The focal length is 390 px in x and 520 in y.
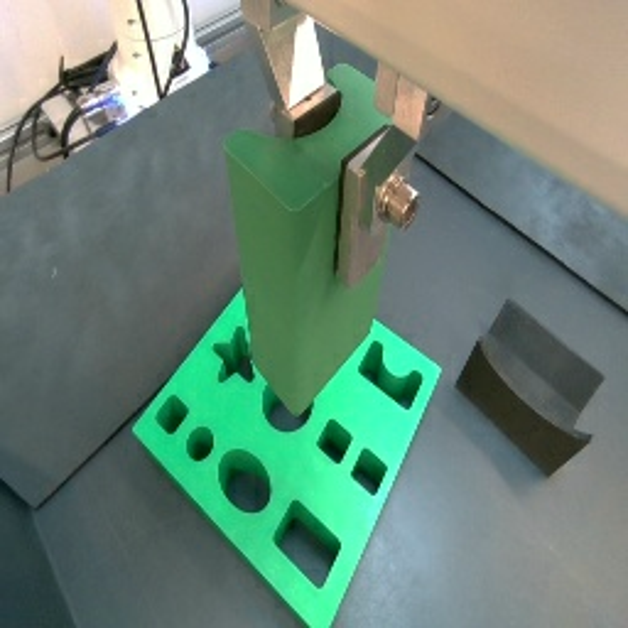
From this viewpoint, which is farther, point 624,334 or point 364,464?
point 624,334

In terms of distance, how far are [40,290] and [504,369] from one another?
0.50m

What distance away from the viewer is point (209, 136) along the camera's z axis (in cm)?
43.6

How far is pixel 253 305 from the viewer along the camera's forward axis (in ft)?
0.55

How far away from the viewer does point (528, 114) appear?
0.193 feet

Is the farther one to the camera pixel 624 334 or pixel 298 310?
pixel 624 334

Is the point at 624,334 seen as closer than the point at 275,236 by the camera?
No

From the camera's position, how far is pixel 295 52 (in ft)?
0.40

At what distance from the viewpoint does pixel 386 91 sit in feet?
0.34

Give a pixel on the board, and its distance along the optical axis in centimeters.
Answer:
[197,405], 39.2 centimeters

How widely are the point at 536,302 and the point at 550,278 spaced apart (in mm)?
47

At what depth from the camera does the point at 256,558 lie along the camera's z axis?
330mm

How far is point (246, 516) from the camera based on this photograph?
345mm

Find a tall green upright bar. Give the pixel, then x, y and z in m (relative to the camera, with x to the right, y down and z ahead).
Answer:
(300,271), at (-0.002, -0.012, 0.130)

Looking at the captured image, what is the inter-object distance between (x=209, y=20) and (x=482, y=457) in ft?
2.64

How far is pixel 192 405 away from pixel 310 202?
314 millimetres

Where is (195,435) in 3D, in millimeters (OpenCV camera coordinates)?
(-113, 90, 387)

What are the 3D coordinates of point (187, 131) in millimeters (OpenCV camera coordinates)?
(-130, -152, 417)

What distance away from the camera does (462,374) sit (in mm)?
444
